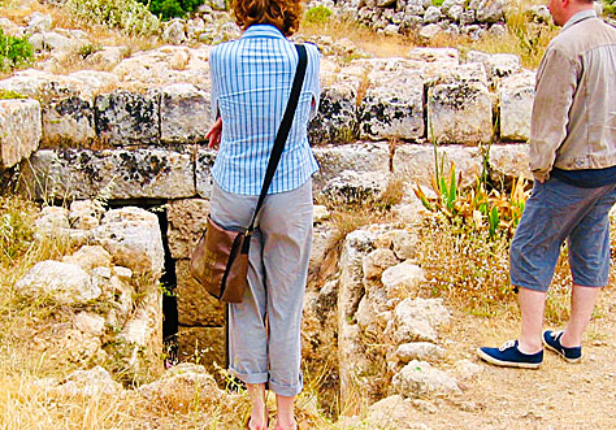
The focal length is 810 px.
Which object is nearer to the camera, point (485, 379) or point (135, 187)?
point (485, 379)

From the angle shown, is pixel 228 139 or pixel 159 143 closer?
pixel 228 139

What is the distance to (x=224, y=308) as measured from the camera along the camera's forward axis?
744 centimetres

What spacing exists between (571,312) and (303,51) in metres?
2.42

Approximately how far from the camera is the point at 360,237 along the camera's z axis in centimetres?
650

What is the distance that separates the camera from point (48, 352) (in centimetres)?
442

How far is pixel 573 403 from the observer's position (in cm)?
435

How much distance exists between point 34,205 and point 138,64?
237 cm

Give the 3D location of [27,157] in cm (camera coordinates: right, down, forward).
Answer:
(-246, -50, 705)

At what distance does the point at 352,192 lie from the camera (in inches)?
288

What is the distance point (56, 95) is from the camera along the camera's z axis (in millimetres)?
7271

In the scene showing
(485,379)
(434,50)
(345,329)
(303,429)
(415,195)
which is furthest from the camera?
(434,50)

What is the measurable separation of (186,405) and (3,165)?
11.2ft

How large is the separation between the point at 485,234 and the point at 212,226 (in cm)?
302

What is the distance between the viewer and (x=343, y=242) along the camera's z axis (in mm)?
6915

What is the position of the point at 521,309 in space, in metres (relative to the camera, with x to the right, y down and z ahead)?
(1.20, 0.54, 4.65)

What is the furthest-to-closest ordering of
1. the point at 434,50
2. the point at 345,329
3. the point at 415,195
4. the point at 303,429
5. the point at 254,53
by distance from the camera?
the point at 434,50, the point at 415,195, the point at 345,329, the point at 303,429, the point at 254,53

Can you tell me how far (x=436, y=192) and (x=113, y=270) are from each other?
2828mm

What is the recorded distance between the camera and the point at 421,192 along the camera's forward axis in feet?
21.1

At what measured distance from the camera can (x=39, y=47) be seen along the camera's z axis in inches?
362

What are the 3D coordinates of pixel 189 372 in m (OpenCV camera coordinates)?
(-0.68, 0.89, 4.55)

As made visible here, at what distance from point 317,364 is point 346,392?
1155 mm

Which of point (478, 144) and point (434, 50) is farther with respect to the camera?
point (434, 50)
